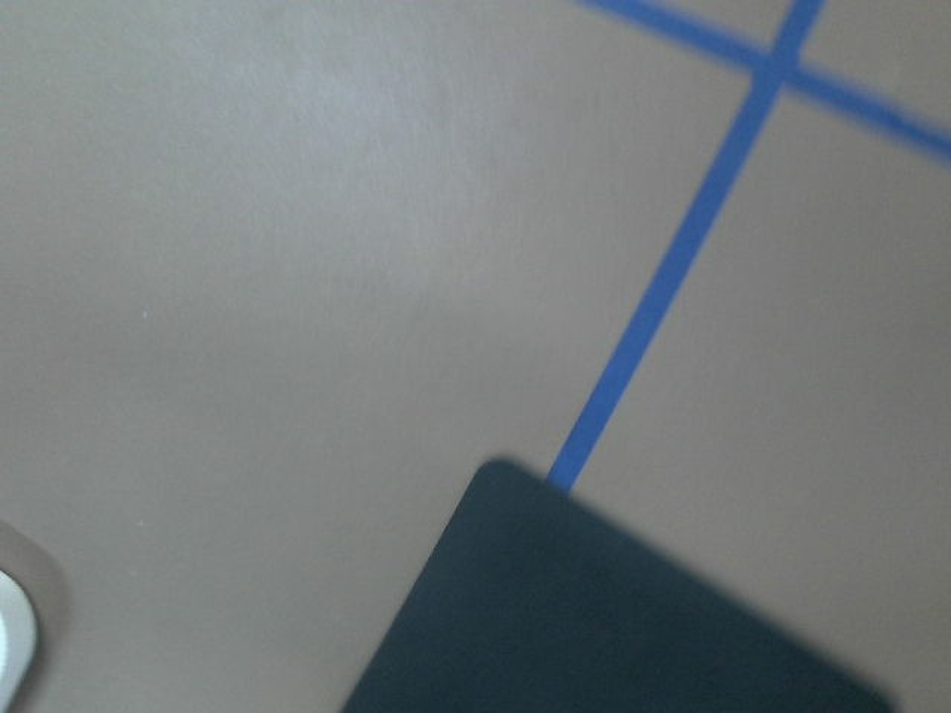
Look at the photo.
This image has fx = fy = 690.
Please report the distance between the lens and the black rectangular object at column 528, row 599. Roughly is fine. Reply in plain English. The camera depth at the black rectangular object at column 528, row 599 is 261 millimetres.
